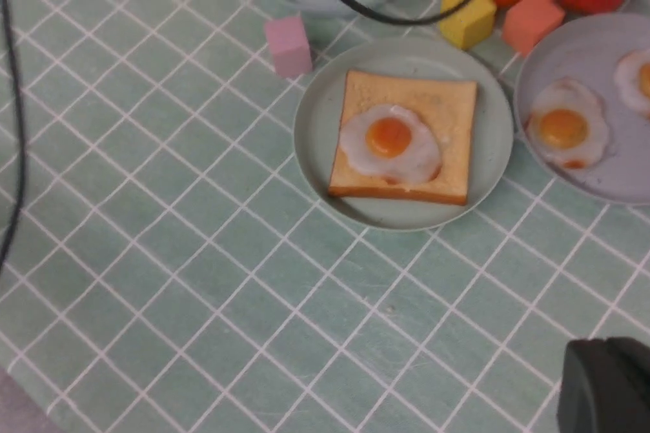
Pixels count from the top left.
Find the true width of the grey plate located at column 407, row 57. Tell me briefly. 18.8 cm wide.
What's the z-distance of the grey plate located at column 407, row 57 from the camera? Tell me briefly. Roughly 54.2 cm from the viewpoint.
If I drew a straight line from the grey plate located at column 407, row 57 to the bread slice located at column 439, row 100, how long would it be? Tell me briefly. 6.4 cm
